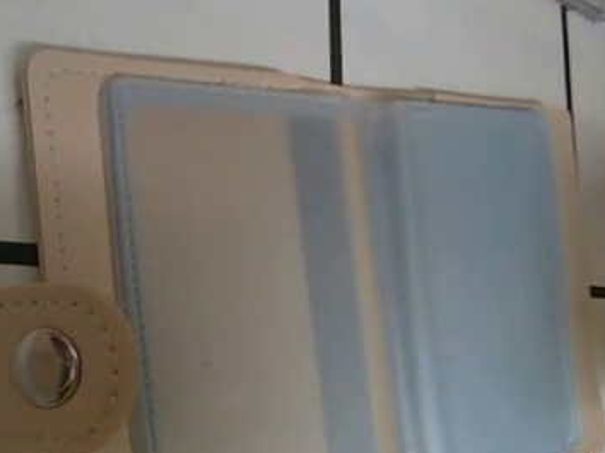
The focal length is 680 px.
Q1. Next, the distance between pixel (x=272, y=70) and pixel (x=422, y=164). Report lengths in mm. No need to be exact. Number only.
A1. 43

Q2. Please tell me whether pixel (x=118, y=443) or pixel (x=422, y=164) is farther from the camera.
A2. pixel (x=422, y=164)

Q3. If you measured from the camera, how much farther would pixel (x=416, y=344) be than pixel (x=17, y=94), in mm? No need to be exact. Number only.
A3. 38

